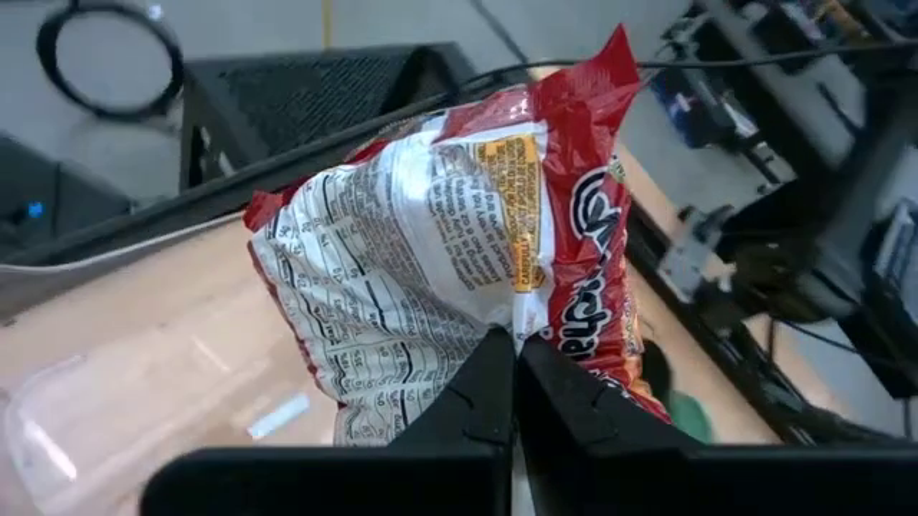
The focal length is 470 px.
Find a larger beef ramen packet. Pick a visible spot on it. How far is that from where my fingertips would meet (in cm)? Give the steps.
Where the fingertips would meet: pixel (506, 344), depth ≈ 11.0 cm
Larger beef ramen packet: pixel (451, 237), depth ≈ 9.8 cm
Ahead = object depth - fingertip depth = 9.8 - 11.0 = -1.2 cm
Right of the fingertips ≈ -1.3 cm
Down from the fingertips ≈ -2.5 cm
Straight-line distance = √(ahead² + right² + down²) = √((-1.2)² + (-1.3)² + (-2.5)²) = 3.1 cm
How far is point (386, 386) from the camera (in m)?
0.112
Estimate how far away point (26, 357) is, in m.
0.243
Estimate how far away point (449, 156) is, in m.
0.099
